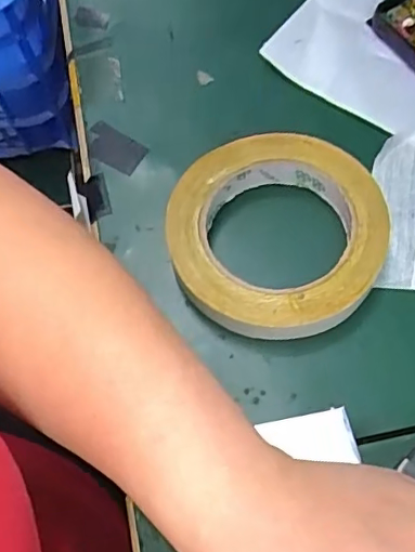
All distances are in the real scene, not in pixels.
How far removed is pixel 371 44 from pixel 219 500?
30.9 centimetres

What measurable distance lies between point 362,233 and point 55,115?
378 millimetres

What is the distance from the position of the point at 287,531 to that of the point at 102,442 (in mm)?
76

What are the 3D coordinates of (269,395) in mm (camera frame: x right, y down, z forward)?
(31, 60, 298)

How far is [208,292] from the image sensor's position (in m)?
0.303

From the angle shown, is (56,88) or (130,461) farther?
(56,88)

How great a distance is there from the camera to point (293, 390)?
29.8 cm

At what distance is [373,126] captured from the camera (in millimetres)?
373

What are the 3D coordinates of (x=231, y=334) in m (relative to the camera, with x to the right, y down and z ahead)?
(0.013, 0.031, 0.318)

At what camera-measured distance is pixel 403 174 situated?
0.349 m

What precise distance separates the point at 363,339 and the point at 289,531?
0.431ft

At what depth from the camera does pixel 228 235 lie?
1.171 feet

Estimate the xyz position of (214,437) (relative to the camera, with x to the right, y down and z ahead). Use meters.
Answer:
(0.002, 0.061, 0.223)

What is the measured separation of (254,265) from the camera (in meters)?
0.363

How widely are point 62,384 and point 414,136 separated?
0.793 feet

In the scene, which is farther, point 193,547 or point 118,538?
point 118,538

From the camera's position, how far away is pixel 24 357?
245 millimetres

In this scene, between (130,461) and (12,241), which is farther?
(12,241)

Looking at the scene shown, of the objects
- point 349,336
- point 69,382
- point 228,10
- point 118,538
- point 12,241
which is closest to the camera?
point 69,382

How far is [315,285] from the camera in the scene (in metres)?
0.304

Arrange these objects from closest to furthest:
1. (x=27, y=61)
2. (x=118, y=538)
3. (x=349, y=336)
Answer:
(x=349, y=336) → (x=118, y=538) → (x=27, y=61)

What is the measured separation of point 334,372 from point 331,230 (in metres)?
0.098

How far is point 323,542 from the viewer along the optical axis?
0.645ft
